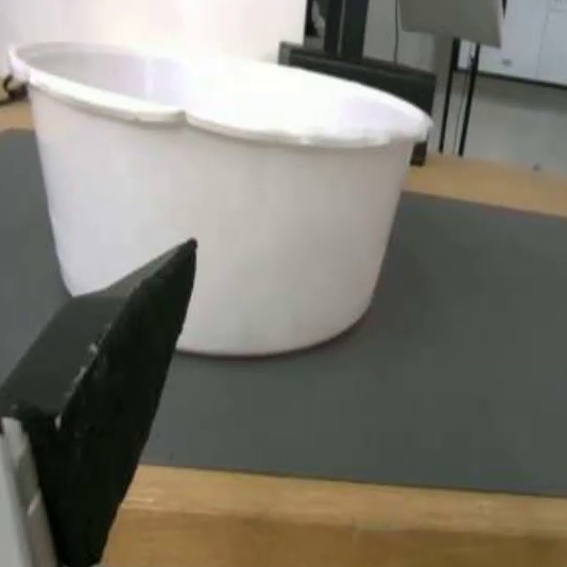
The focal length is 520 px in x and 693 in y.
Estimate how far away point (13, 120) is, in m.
0.572
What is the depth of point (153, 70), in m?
0.375
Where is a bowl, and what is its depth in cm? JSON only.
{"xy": [215, 196], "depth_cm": 22.7}
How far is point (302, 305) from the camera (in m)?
0.271
